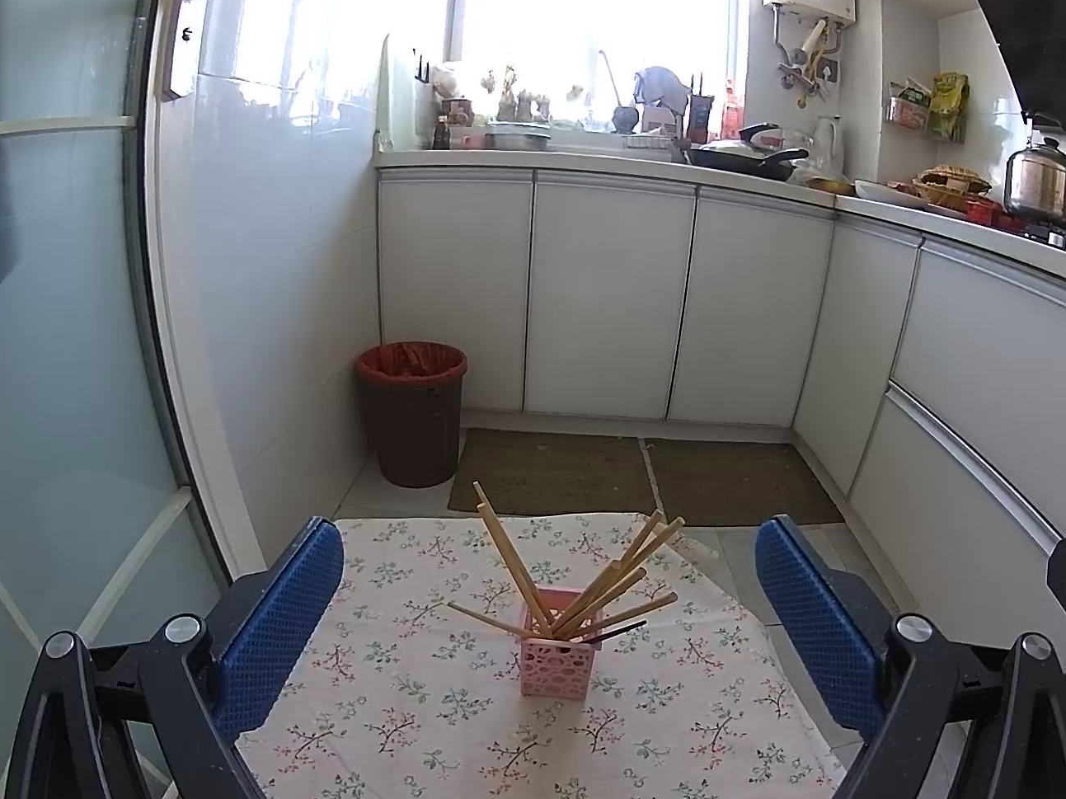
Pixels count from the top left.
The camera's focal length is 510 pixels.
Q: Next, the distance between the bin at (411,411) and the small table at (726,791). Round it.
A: 38in.
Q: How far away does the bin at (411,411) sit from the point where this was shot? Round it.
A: 44in.
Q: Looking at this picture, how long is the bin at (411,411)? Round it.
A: 15in.
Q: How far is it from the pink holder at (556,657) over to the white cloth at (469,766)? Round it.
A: 6in.
